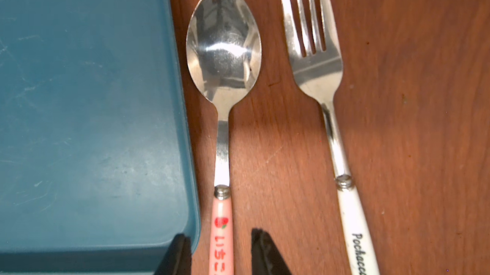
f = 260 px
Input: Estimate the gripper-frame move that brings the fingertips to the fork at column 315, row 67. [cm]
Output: 4.2 centimeters to the right, 4.9 centimeters up, 5.3 centimeters forward.
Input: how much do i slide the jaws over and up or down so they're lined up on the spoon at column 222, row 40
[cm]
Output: 0.2 centimeters to the left, 6.2 centimeters up.
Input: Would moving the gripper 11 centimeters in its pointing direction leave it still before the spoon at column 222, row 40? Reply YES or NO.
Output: NO.
